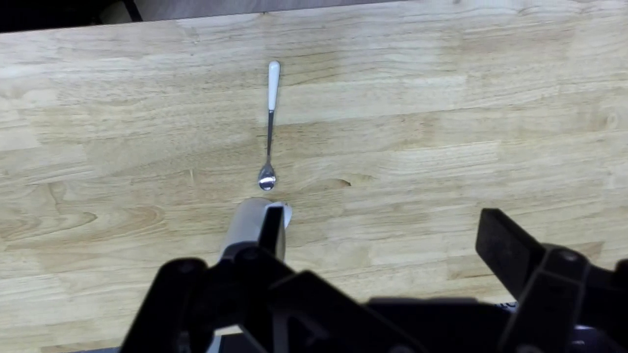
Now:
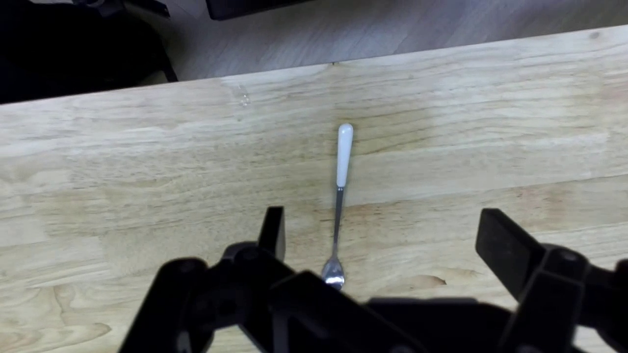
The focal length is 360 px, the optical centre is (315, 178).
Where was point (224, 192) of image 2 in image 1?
[182, 112]
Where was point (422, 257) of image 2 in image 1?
[333, 165]
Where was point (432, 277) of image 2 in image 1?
[340, 180]
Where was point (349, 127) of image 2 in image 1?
[276, 64]
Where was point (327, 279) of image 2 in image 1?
[262, 180]
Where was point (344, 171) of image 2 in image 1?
[274, 98]
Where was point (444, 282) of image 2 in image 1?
[349, 184]
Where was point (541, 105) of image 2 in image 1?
[419, 52]
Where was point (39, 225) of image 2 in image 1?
[33, 134]
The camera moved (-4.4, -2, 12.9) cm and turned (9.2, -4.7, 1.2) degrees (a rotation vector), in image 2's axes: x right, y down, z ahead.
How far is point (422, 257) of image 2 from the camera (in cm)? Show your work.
Match in image 1: (333, 165)
Lens distortion: small
With the camera's turn undone = (333, 165) rotated by (-9.2, 4.7, -1.2) degrees = (363, 222)
Disparity in x = 363 - 422 = -59 px
Pixels from centre = 363 - 315 = 48 px
Depth = (focal length · move right - pixels from centre · move ahead) / disparity = (360 · (-4.4) - 48 · 12.9) / (-59) = (-1584 - 619.2) / (-59) = -2203.2 / (-59) = 37.3 cm
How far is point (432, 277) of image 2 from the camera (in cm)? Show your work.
Match in image 1: (340, 180)
Lens distortion: small
With the camera's turn undone = (340, 180) rotated by (-9.2, 4.7, -1.2) degrees = (371, 238)
Disparity in x = 371 - 432 = -61 px
Pixels from centre = 371 - 315 = 56 px
Depth = (focal length · move right - pixels from centre · move ahead) / disparity = (360 · (-4.4) - 56 · 12.9) / (-61) = (-1584 - 722.4) / (-61) = -2306.4 / (-61) = 37.8 cm
